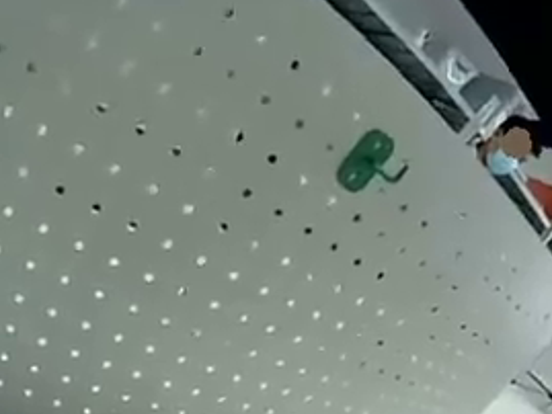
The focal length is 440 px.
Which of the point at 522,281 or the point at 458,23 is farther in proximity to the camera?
the point at 458,23

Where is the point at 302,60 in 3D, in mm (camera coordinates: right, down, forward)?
(10, -85, 243)

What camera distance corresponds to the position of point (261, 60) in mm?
238

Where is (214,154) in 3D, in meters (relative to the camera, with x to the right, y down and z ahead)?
(-0.037, -0.031, 0.253)

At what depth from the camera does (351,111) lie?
264 millimetres

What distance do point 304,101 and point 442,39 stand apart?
3105mm

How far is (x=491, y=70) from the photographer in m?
3.10

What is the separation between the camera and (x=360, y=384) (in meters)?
0.37

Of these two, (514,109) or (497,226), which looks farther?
(514,109)

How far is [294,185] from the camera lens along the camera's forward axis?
27.4 cm

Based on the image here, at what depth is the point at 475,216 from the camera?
32.3 centimetres

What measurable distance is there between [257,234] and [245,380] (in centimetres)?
12.5

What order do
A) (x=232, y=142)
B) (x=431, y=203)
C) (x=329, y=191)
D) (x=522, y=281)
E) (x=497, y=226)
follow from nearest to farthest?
(x=232, y=142), (x=329, y=191), (x=431, y=203), (x=497, y=226), (x=522, y=281)

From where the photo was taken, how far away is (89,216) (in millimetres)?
245

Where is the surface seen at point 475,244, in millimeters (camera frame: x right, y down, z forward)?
(165, 29, 335)

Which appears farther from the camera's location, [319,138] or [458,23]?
[458,23]

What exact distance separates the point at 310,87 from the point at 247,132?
0.04 meters

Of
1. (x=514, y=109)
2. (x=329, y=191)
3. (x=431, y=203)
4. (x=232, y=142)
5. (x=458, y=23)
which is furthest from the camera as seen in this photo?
(x=458, y=23)

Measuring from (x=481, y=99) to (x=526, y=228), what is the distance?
105.30 inches

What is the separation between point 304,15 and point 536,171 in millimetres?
4329

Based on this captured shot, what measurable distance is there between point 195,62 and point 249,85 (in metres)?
0.03

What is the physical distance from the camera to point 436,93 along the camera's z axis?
275.3 cm

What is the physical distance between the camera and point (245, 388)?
32.9 cm
